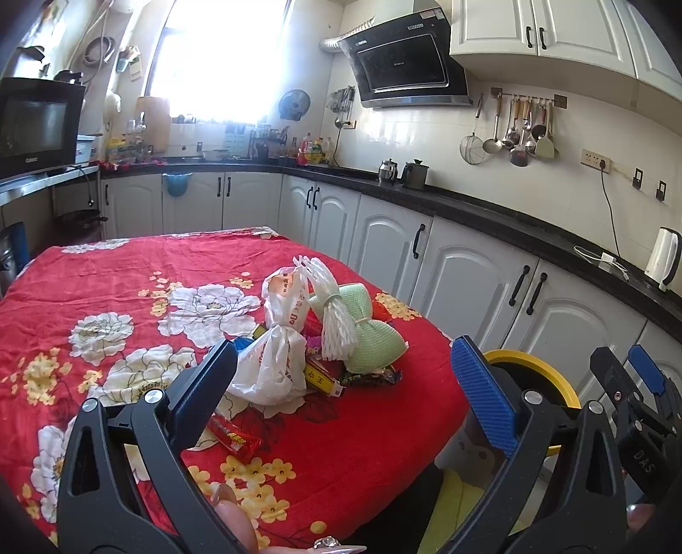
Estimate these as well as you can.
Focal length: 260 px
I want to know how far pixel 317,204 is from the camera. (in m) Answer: 1.420 m
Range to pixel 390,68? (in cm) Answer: 128.6 cm
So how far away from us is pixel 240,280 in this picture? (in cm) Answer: 46.7 cm
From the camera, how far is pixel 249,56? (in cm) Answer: 158.9 cm
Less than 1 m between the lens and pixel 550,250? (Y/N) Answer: Y
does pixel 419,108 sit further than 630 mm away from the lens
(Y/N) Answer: Y
